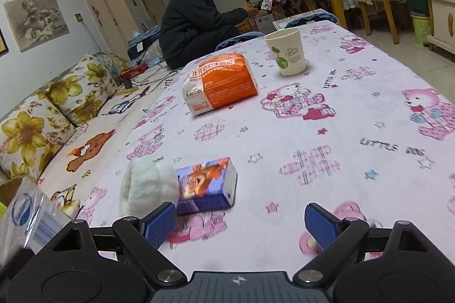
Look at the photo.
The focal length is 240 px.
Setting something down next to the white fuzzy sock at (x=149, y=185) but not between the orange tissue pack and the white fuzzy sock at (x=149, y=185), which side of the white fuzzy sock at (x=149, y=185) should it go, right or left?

left

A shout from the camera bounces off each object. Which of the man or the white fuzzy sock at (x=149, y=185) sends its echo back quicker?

the white fuzzy sock

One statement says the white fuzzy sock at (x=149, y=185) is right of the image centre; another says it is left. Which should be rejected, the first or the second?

the first

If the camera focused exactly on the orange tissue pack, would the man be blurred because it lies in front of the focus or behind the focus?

behind the focus

